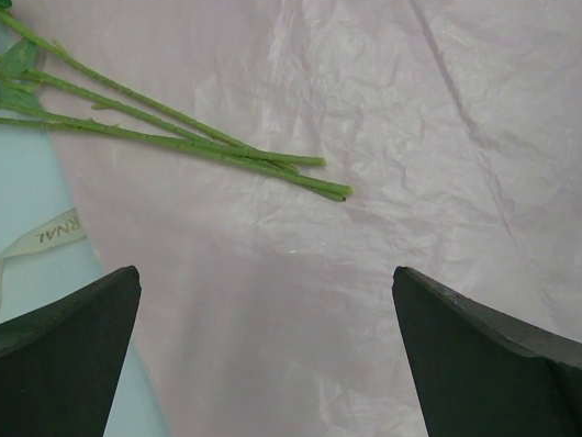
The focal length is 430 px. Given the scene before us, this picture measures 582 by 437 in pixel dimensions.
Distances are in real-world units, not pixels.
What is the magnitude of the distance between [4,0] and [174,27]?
0.357 ft

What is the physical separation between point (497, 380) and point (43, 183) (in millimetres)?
324

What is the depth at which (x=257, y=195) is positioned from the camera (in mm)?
300

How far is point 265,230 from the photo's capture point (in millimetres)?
300

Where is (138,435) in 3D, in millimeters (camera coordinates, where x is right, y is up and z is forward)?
(-115, -164, 315)

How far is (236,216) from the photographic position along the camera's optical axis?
0.301 meters

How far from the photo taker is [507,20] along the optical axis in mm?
285

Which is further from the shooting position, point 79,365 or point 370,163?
point 370,163

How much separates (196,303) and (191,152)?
0.351 feet

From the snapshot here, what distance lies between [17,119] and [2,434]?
301 millimetres

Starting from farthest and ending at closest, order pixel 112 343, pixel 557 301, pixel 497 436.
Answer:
pixel 557 301
pixel 112 343
pixel 497 436

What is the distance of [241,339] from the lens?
302 millimetres

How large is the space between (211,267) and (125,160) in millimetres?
97

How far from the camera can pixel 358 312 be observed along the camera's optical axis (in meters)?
0.297

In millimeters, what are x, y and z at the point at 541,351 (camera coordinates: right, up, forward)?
(44, -24, 77)

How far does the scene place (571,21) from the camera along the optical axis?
28.1 cm

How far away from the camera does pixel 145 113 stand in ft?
0.980

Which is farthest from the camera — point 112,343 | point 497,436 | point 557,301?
point 557,301

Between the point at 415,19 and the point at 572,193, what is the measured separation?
0.152 m

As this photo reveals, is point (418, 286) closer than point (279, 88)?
Yes

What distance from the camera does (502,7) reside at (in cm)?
28.4

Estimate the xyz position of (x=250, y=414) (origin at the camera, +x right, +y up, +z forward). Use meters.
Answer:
(-0.029, -0.139, 0.301)

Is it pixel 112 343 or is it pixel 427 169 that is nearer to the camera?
pixel 112 343
